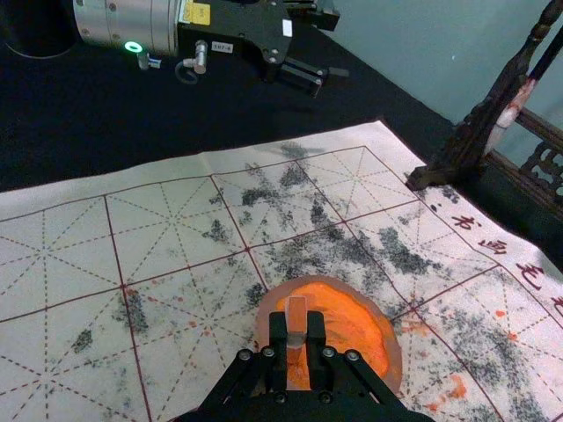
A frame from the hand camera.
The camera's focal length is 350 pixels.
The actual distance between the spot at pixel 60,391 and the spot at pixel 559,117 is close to 516mm.
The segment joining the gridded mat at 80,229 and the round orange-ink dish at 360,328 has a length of 234mm.
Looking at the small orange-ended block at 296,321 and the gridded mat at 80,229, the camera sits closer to the small orange-ended block.
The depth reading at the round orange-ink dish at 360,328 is 236mm.
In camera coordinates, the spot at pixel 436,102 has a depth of 504mm.
